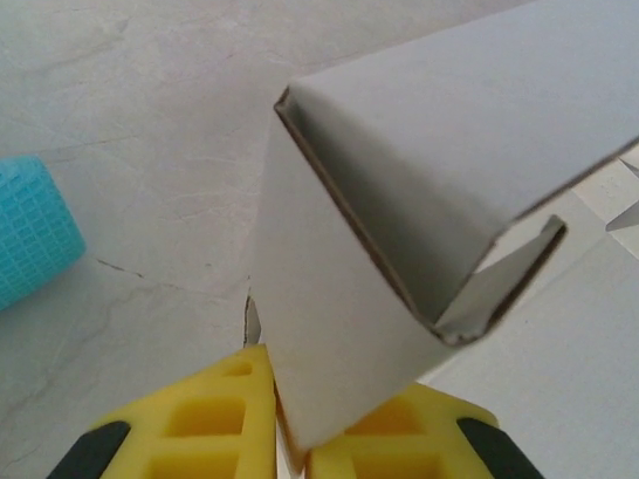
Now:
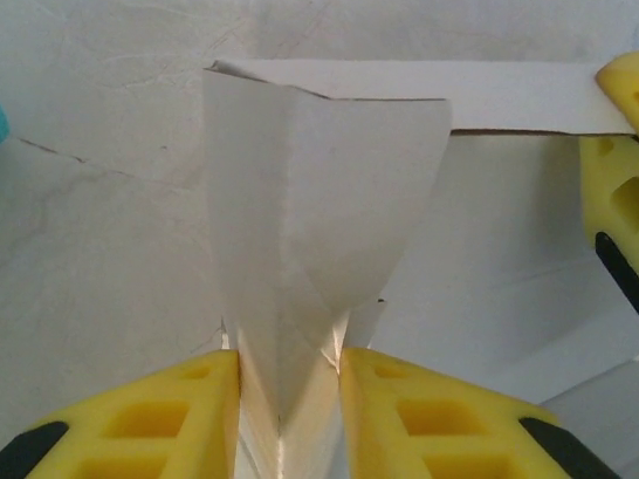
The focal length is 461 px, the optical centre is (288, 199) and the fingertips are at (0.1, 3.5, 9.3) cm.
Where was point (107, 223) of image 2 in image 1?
[156, 326]
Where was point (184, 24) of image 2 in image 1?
[232, 169]
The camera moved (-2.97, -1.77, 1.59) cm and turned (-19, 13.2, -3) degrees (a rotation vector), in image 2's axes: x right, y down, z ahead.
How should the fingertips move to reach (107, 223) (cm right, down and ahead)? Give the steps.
Match in image 1: (156, 326)
Lens distortion: small
With the camera's turn undone = (156, 326) rotated by (19, -13.2, 3) degrees = (34, 164)
Disparity in x = 34 - 107 = -73 px
Pixels from centre = 34 - 288 = -254 px
Depth = (focal length · move right - pixels from centre · move ahead) / disparity = (461 · (-2.97) - (-254) · 1.59) / (-73) = (-1369.17 - (-403.86)) / (-73) = -965.31 / (-73) = 13.2 cm
Right of the camera = (x - centre x) · depth / focal length = (107 - 288) · 13.2 / 461 = -5.2 cm
Down from the camera = (y - centre y) · depth / focal length = (223 - 199) · 13.2 / 461 = 0.7 cm
From the fingertips = (right, down, depth) - fingertips = (-5.2, 0.7, 13.2) - (0.1, 3.5, 9.3) = (-5.3, -2.8, 3.9) cm
Between the fingers? no
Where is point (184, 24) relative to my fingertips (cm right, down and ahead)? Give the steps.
Match in image 1: (232, 169)
Lens distortion: small
With the camera's turn undone = (232, 169) rotated by (19, -13.2, 3) degrees = (114, -8)
Disparity in x = 114 - 184 = -70 px
Pixels from centre = 114 - 288 = -174 px
Depth = (focal length · move right - pixels from centre · move ahead) / disparity = (461 · (-2.97) - (-174) · 1.59) / (-70) = (-1369.17 - (-276.66)) / (-70) = -1092.51 / (-70) = 15.6 cm
Right of the camera = (x - centre x) · depth / focal length = (184 - 288) · 15.6 / 461 = -3.5 cm
Down from the camera = (y - centre y) · depth / focal length = (24 - 199) · 15.6 / 461 = -5.9 cm
From the fingertips = (right, down, depth) - fingertips = (-3.5, -5.9, 15.6) - (0.1, 3.5, 9.3) = (-3.6, -9.4, 6.3) cm
Between the fingers? no
